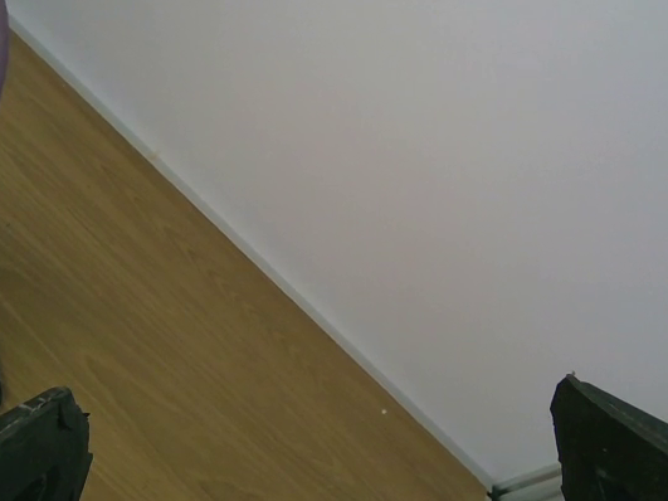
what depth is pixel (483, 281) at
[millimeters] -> 535
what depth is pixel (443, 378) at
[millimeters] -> 616
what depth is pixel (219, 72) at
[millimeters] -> 514
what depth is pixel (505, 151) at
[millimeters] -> 462
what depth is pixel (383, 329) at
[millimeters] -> 609
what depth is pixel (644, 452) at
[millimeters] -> 71
